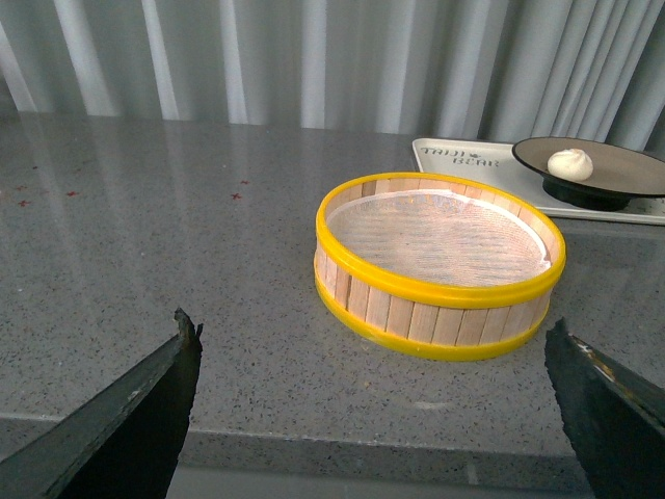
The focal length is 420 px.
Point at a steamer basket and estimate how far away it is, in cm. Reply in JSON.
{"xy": [414, 316], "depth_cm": 30.0}
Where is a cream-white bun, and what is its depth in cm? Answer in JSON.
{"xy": [572, 165], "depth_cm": 54.2}
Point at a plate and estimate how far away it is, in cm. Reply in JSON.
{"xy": [627, 174], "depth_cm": 57.8}
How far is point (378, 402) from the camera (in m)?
0.28
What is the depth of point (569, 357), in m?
0.09
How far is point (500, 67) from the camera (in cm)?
75.5
